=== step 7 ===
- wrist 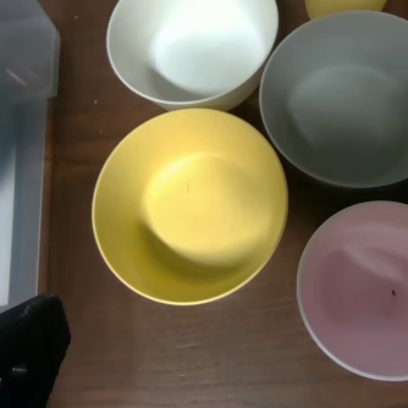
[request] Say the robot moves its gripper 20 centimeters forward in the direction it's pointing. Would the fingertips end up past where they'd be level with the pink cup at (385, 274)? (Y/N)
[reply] Y
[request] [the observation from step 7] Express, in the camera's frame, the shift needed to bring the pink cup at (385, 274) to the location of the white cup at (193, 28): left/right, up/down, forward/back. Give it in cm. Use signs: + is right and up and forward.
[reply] -13.0, 18.1, 6.9
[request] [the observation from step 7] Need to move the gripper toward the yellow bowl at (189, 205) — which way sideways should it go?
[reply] left
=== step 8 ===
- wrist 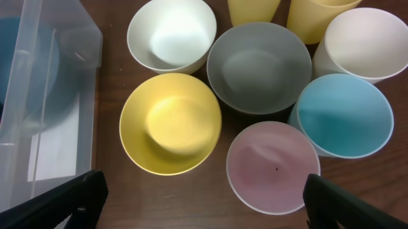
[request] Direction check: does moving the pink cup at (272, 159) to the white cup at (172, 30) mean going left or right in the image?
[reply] left
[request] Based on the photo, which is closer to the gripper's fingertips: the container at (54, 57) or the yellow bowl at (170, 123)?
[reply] yellow bowl
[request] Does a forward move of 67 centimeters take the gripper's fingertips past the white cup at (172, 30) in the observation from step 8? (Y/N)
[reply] Y
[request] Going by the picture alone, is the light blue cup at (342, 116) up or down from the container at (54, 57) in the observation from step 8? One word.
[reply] down
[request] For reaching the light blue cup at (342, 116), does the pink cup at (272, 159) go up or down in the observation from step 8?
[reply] up
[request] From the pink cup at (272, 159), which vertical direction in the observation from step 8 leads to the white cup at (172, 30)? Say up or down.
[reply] up
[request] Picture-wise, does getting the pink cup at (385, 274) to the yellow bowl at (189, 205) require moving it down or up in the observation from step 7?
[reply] up
